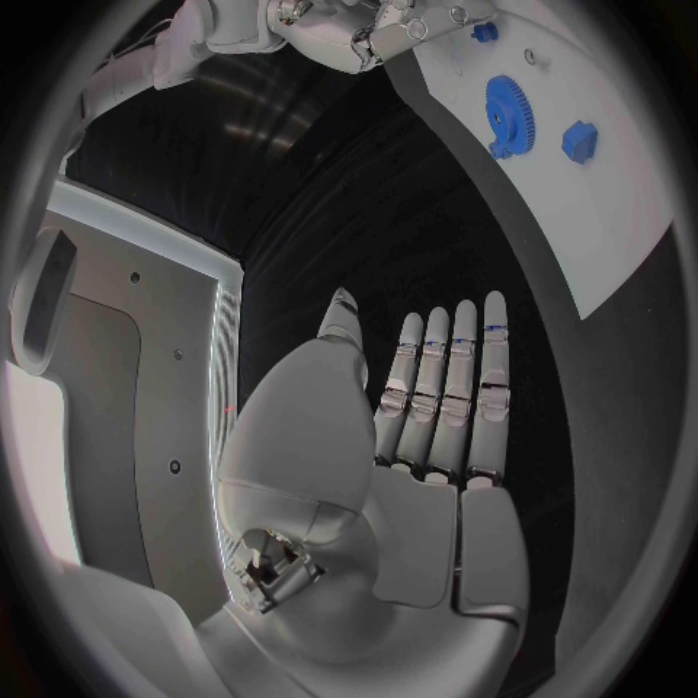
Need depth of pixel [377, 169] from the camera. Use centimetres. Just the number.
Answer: 77.7
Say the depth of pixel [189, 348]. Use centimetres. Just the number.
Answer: 127.6
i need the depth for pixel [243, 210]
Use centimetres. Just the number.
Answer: 135.0
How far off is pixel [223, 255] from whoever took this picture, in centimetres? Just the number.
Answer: 165.6
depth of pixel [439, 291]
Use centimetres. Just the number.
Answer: 53.8
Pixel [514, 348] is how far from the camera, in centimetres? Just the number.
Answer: 39.8
